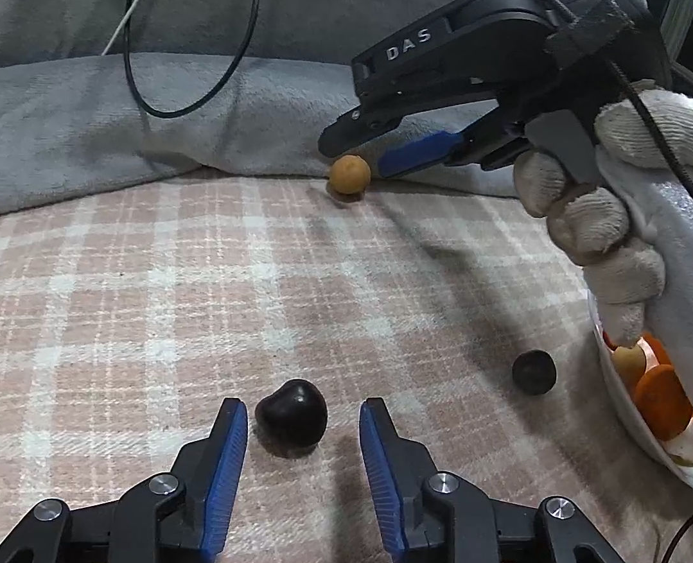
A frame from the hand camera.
(1) How far back from the lens is the dark fruit at pixel (291, 418) (inches)?
Solution: around 4.9 in
(2) Range to the plate at pixel (632, 414) (inches)?
Solution: around 5.9 in
(3) What's the distance between the surface at (525, 354) and the dark fruit at pixel (291, 418) (inches)?
Solution: around 5.0 in
(4) Estimate how far from the lens the surface at (239, 440) is. Report lengths in inches.
Solution: around 3.9 in
